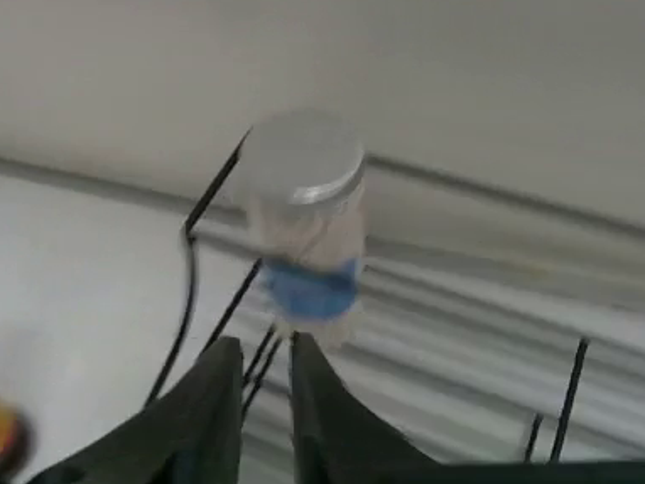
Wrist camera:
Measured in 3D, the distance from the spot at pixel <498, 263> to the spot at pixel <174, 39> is 33.7 cm.
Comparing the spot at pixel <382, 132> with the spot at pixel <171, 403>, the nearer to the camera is the spot at pixel <171, 403>.
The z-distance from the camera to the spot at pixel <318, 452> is 8.2 cm.
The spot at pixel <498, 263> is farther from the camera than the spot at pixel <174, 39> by 9.8 cm.
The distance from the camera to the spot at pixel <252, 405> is 52.8 cm.
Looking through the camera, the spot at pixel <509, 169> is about 52.1 cm away.
